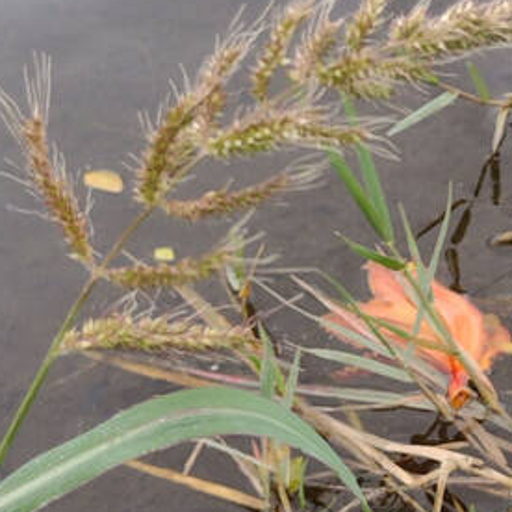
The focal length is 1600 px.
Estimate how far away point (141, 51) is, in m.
0.80
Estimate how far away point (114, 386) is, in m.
0.63
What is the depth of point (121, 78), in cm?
78.6
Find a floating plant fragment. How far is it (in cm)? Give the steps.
Pixel: (422, 331)
Opposite edges: (334, 307), (496, 355)
Span in pixels = sqrt((496 - 334)^2 + (355 - 307)^2) = 169 px
True span: about 6.8 cm
Distance from the camera = focal length * true span / span in pixels = 1600 * 6.8 / 169 = 64.4 cm
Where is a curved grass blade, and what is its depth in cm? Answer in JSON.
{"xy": [138, 444], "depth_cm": 42.9}
